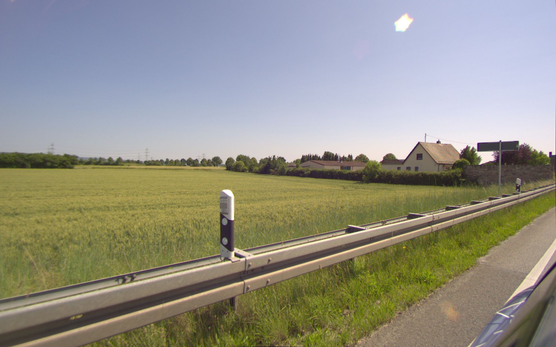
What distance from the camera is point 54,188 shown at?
24.8 metres

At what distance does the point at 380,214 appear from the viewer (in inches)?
295

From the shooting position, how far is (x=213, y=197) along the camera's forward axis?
70.3 feet

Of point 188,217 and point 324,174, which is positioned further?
point 324,174

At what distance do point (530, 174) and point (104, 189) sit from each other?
143 ft

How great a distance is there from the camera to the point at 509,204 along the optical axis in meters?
9.16

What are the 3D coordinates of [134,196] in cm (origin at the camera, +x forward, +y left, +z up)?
(2094, 1015, -184)

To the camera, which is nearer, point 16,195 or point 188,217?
point 188,217

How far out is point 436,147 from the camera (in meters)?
60.4

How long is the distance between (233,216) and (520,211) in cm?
1012

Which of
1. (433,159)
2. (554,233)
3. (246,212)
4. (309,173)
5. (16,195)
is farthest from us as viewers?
(309,173)

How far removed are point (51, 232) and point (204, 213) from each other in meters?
4.93

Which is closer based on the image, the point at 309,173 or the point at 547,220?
the point at 547,220

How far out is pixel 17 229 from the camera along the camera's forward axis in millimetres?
8643

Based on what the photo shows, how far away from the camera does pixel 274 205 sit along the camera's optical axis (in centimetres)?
1513

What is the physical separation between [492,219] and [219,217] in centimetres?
852

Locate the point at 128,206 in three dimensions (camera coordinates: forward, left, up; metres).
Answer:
(15.36, 7.81, -1.87)

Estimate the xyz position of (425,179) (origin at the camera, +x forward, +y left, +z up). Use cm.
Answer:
(4234, -2232, -130)

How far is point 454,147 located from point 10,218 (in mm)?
71981

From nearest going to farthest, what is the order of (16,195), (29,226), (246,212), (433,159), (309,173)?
(29,226), (246,212), (16,195), (433,159), (309,173)

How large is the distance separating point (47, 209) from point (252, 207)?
402 inches

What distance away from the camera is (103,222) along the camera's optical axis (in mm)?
10258

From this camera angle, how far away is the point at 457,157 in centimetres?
6020
